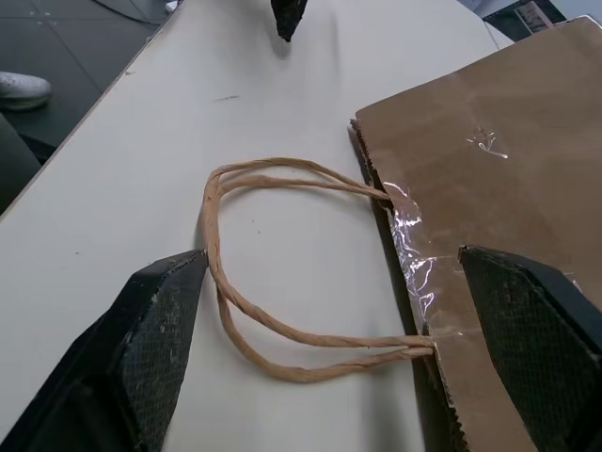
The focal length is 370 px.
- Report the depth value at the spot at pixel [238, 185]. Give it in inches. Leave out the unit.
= 6.2
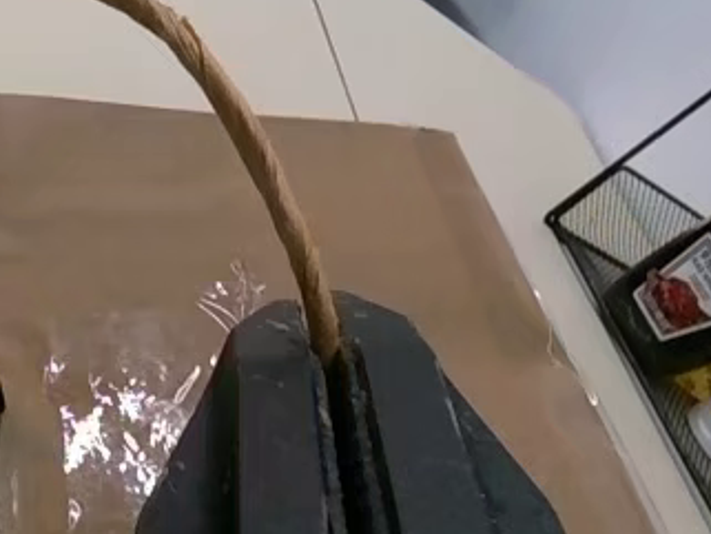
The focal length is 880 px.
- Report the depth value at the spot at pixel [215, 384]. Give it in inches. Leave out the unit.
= 3.0
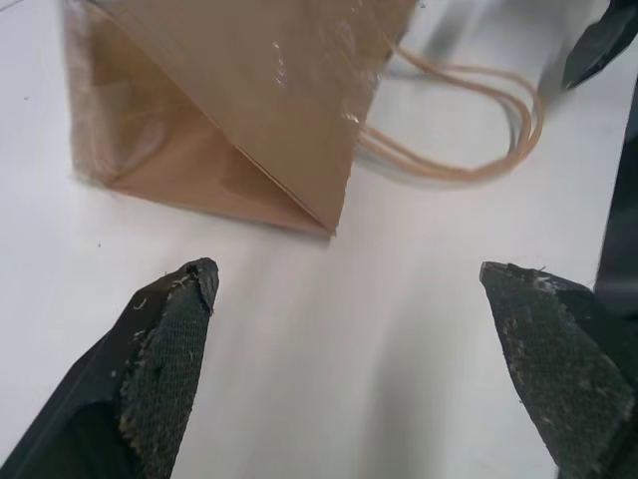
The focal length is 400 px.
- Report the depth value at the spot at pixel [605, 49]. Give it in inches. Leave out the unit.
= 7.6
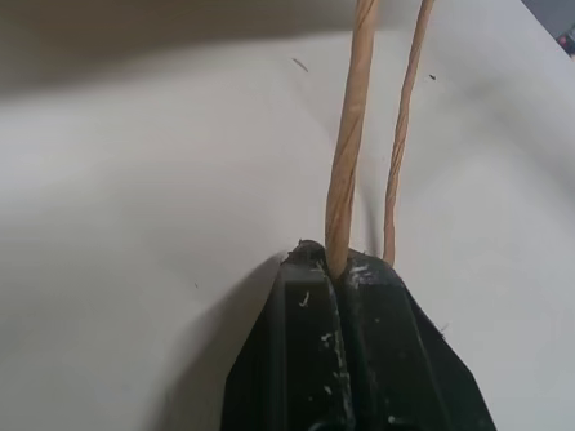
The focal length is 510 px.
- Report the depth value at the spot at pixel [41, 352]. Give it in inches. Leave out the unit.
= 2.9
